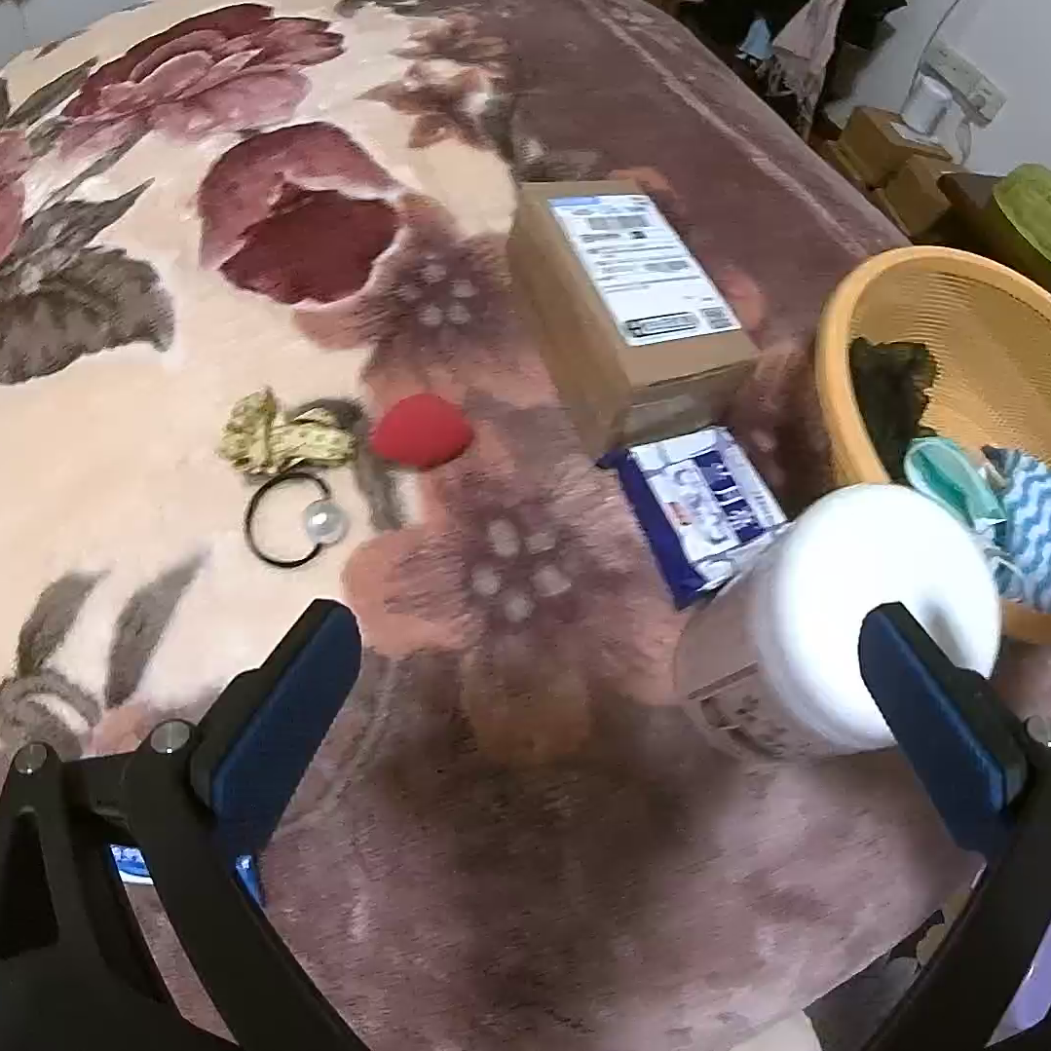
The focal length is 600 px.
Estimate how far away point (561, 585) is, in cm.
30.4
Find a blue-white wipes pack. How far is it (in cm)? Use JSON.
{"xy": [700, 504], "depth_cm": 33.1}
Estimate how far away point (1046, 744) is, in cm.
6.3
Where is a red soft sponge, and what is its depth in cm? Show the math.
Pixel: (422, 430)
Endpoints: (400, 465), (448, 401)
Apparent size = sqrt((448 - 400)^2 + (465 - 401)^2) = 80 px
Real size ≈ 4.2 cm
Distance from the camera = focal length * real size / apparent size = 600 * 4.2 / 80 = 31.5 cm
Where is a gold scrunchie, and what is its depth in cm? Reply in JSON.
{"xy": [280, 439], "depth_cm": 29.1}
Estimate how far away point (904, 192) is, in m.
1.281
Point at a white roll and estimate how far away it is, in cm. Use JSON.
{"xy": [832, 583], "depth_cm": 18.8}
